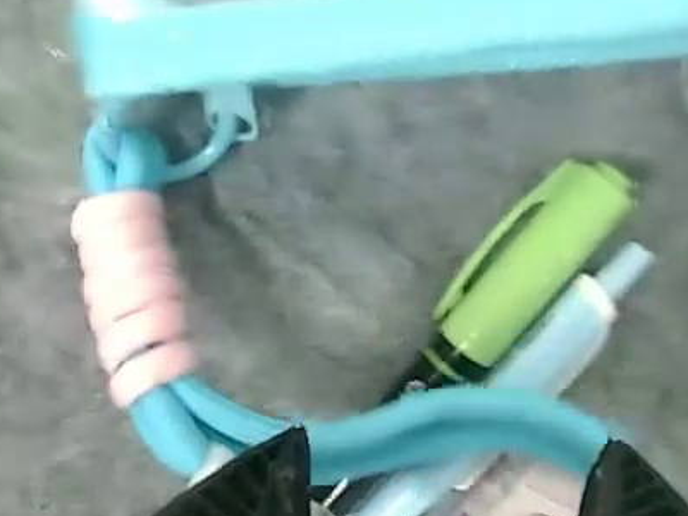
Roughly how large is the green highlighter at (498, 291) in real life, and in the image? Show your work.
Actual size ≈ 5.3 cm
Edge pixels: (414, 389), (609, 165)
Apparent size = sqrt((609 - 414)^2 + (389 - 165)^2) = 297 px
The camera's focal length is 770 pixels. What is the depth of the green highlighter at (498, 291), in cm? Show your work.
Depth = focal length * actual size / apparent size = 770 * 5.3 / 297 = 13.7 cm
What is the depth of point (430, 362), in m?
0.142
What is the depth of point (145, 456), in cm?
15.7
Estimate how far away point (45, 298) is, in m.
0.145
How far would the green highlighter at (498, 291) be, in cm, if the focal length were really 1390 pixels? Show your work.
Depth = focal length * actual size / apparent size = 1390 * 5.3 / 297 = 24.8 cm
